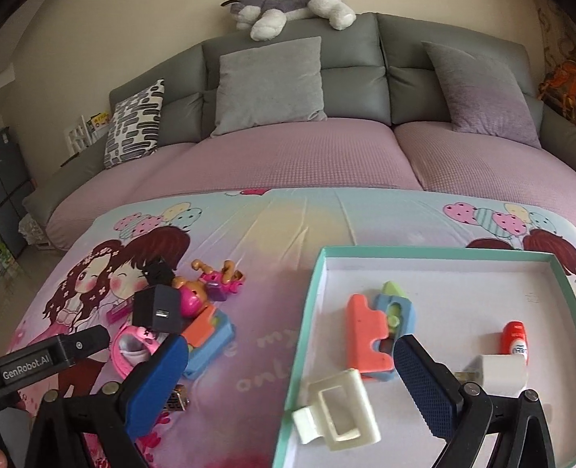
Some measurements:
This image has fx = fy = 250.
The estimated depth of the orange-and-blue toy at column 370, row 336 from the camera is 16.6 cm.
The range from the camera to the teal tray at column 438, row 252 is 21.1 cm.
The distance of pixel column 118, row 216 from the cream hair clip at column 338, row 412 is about 56.4 cm.
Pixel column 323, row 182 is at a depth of 43.4 cm.
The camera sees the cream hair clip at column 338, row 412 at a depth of 12.4 cm.
